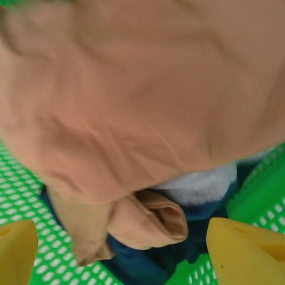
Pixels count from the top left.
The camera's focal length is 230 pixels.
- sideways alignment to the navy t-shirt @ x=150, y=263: right 2.4 centimeters
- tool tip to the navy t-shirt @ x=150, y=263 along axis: 5.2 centimeters
